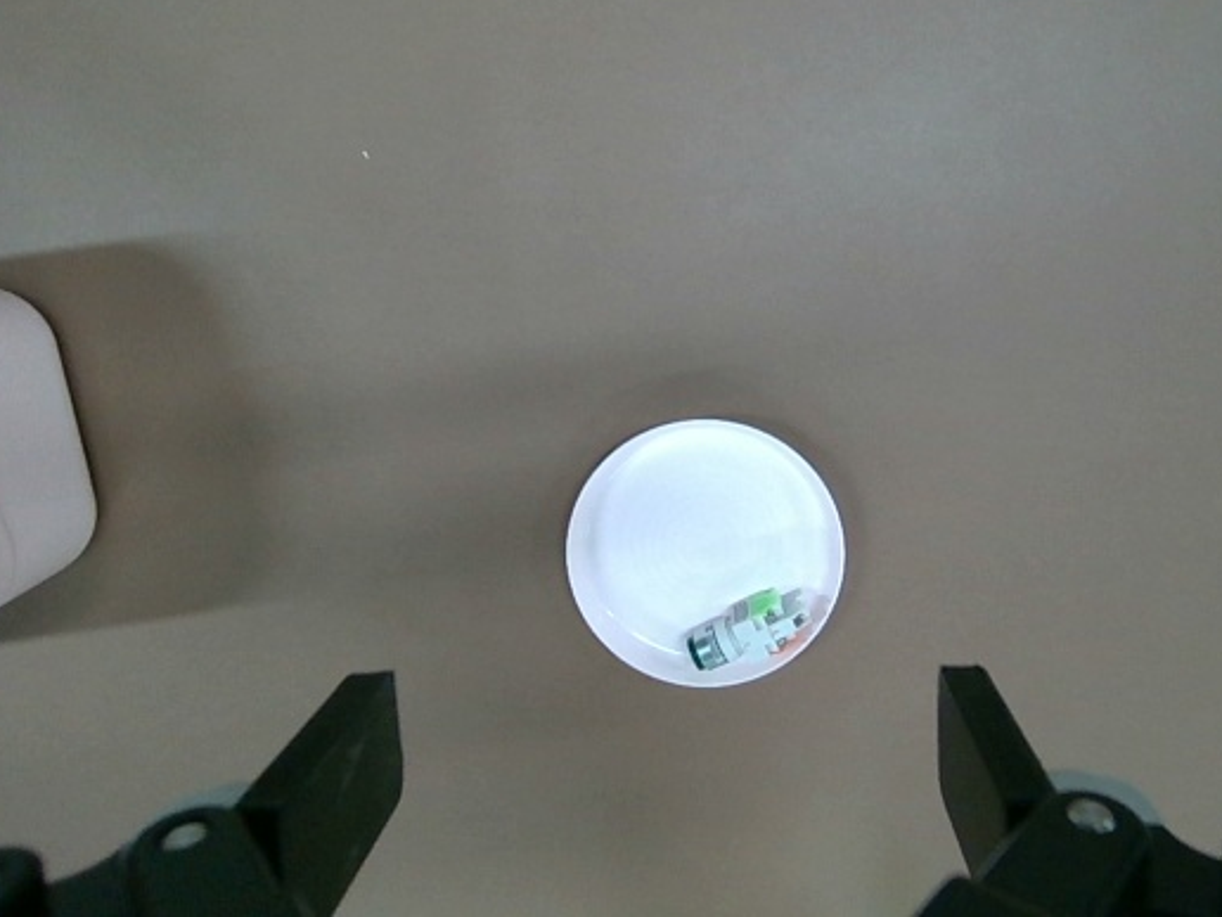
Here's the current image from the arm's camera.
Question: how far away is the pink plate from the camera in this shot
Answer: Around 61.4 cm

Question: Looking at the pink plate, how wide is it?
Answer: Around 18.4 cm

